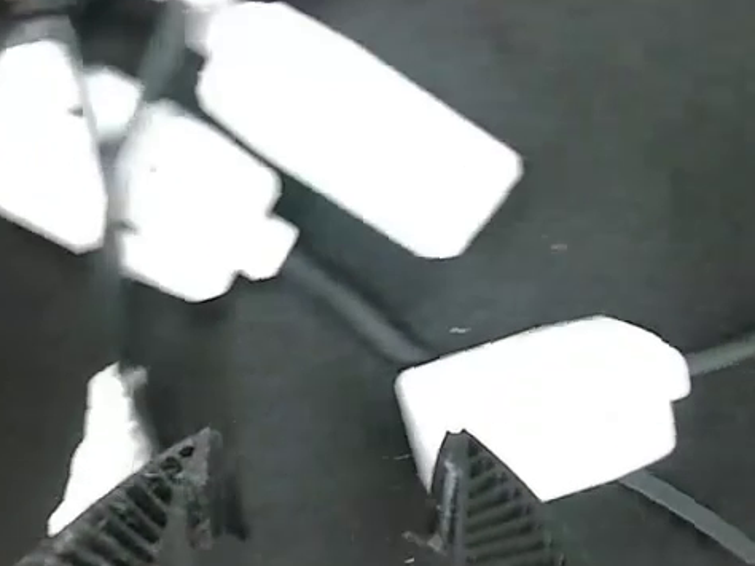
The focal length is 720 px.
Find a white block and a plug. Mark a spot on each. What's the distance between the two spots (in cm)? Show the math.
White block: pixel (543, 404), depth ≈ 14.1 cm
Plug: pixel (191, 203), depth ≈ 13.3 cm
Gap in the image plane ≈ 7.7 cm
Depth gap = 14.1 - 13.3 = 0.8 cm
Straight-line distance = sqrt(gap in the image plane^2 + depth gap^2) = sqrt(7.7^2 + 0.8^2) = 7.7 cm
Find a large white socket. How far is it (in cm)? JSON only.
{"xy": [357, 125], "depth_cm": 12.3}
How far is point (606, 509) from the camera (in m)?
0.173
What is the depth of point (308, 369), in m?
0.162
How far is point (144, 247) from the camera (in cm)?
13.6
